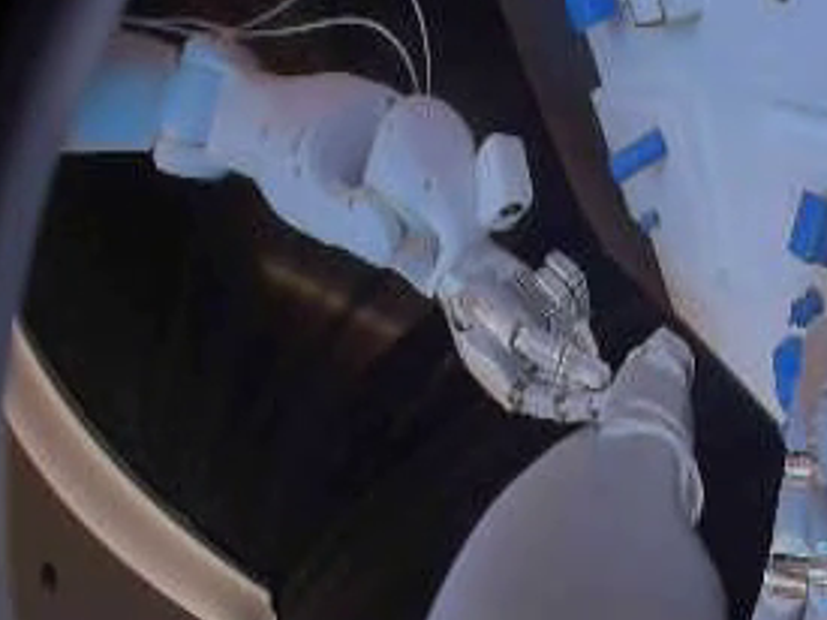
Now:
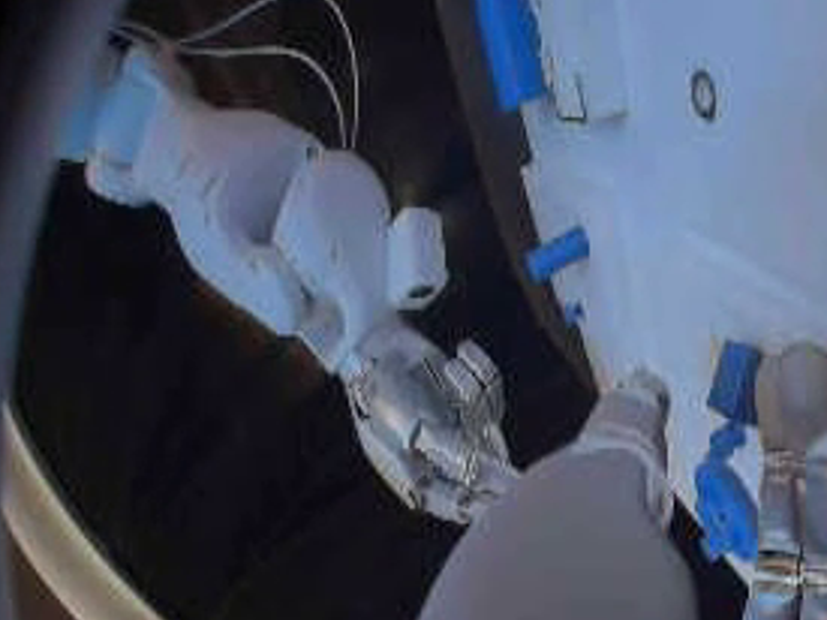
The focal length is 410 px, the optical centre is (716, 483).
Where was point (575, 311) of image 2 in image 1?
[649, 219]
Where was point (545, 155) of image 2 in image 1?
[618, 71]
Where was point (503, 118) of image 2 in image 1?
[572, 46]
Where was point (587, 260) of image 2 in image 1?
[665, 157]
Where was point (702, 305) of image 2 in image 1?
[781, 175]
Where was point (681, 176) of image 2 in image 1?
[757, 56]
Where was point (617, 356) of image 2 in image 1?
[694, 247]
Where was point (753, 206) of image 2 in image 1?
[826, 68]
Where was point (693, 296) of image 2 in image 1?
[772, 169]
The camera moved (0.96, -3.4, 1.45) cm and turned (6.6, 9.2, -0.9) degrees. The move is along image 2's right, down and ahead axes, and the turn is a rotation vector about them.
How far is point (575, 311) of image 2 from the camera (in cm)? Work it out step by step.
In image 1: (649, 219)
Lens distortion: too large to triangulate
Depth by eye ≈ 28.6 cm
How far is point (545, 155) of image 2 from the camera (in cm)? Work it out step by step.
In image 1: (618, 71)
Lens distortion: too large to triangulate
Depth by eye ≈ 24.2 cm
